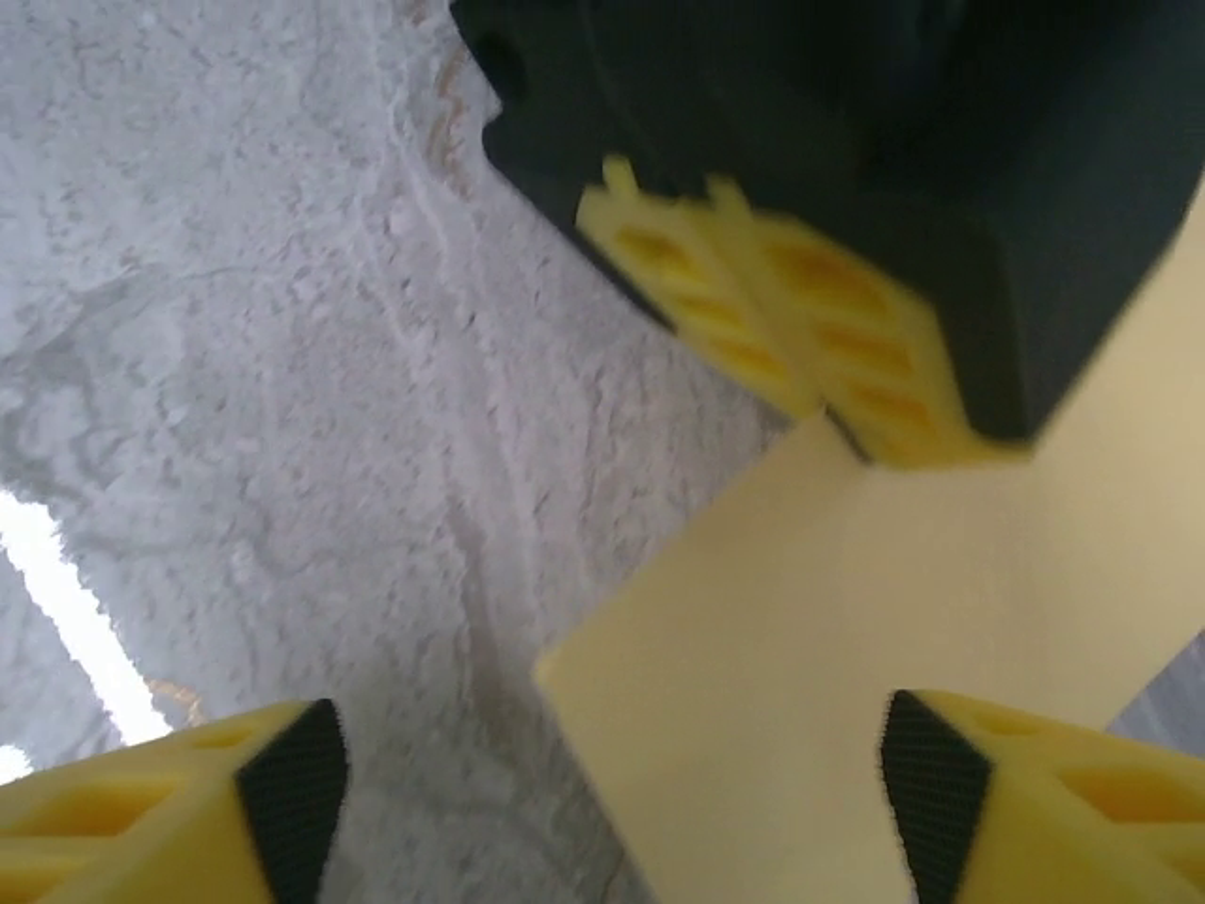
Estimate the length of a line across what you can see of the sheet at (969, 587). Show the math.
True span ~ 7.9 cm
Edge pixels: (822, 425), (1095, 726)
Span in pixels = sqrt((1095 - 822)**2 + (726 - 425)**2) = 406 px
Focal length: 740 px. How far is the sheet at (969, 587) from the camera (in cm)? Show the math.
Depth = focal length * true span / span in pixels = 740 * 7.9 / 406 = 14.4 cm
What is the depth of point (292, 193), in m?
0.14
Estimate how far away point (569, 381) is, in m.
0.14
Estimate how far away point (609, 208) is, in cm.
7.4
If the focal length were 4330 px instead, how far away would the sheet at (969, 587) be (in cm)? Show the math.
Depth = focal length * true span / span in pixels = 4330 * 7.9 / 406 = 84.3 cm
